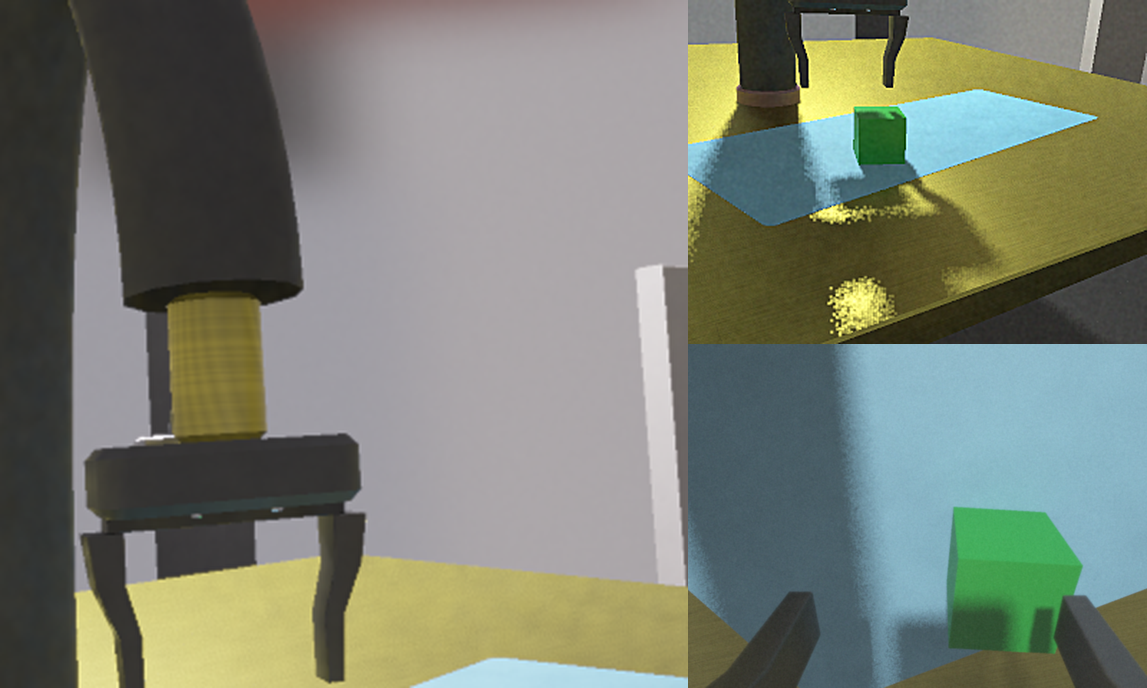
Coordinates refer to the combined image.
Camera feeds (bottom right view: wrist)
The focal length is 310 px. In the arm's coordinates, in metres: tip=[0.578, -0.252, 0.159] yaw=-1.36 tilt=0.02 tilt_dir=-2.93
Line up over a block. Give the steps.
Block: at (1006, 579)
Where the gripper would land: (938, 517)
Offset right in the picture ≈ 0.028 m
Offset up in the picture ≈ -0.004 m
Picture right, in the arm's axes = (cos(yaw), sin(yaw)) = (cos(-1.36), sin(-1.36)) = (0.209, -0.978)
Picture up, in the arm's axes = (-sin(yaw), cos(yaw)) = (0.978, 0.209)
Move = offset right × picture right + offset up × picture up = 0.028 × (0.209, -0.978) + (-0.004) × (0.978, 0.209) = (0.002, -0.028) m
New position = tip + move = (0.578, -0.252) + (0.002, -0.028) = (0.580, -0.280) m
Length of the move = √(0.002² + (-0.028)²) = 0.028 m
Lined up before moving (within 0.02 m)? 0.028 ≥ 0.02, so no
